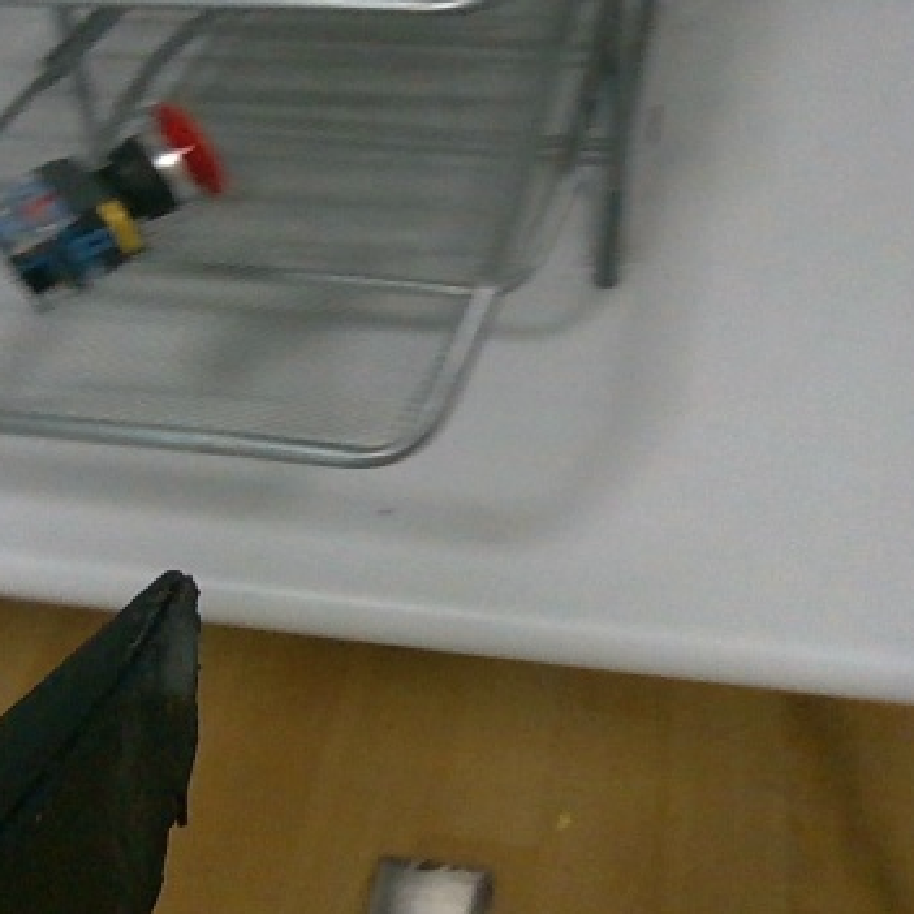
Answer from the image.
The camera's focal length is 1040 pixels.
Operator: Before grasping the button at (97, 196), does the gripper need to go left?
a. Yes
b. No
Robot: a
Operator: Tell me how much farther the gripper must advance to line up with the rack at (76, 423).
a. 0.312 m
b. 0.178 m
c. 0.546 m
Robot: b
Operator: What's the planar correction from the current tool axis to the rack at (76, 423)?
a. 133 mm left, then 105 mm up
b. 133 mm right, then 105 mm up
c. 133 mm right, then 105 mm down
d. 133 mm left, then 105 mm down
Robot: d
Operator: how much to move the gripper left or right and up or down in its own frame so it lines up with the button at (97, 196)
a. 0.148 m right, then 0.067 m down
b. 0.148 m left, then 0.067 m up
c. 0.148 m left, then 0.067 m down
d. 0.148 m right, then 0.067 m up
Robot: c
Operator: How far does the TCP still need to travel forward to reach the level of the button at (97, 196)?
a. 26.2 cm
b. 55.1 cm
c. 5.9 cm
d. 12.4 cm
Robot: a
